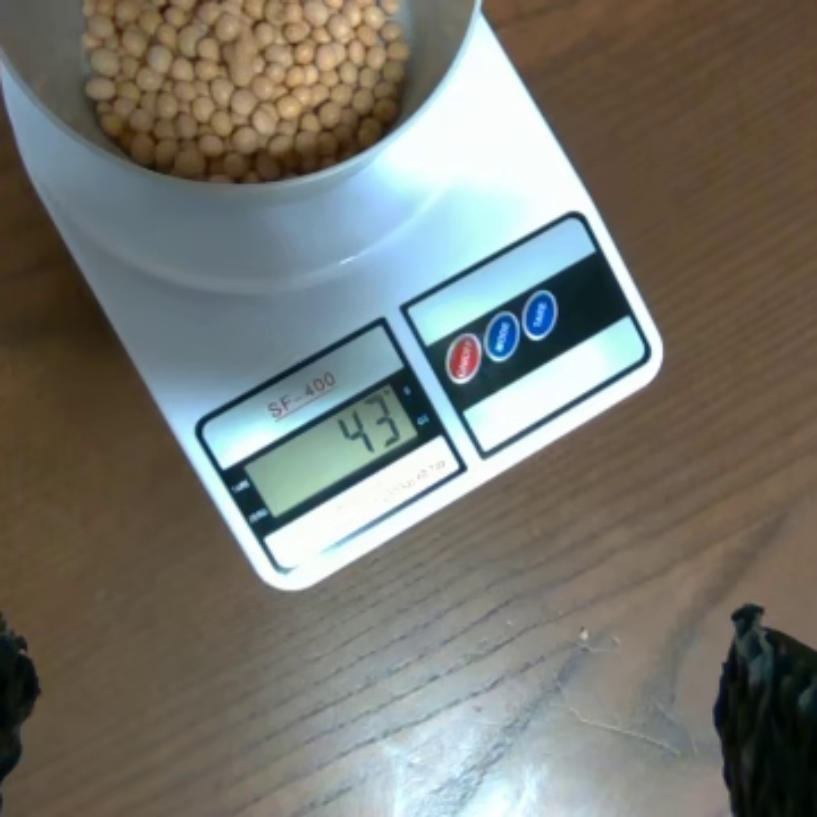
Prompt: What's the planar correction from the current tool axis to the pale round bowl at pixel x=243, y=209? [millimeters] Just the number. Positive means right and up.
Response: [-35, 34]

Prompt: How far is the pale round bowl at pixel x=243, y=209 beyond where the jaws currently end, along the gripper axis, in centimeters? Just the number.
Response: 12.6

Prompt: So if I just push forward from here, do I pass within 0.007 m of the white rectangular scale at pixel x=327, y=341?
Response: no

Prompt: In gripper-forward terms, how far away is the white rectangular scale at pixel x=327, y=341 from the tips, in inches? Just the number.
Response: 5.6

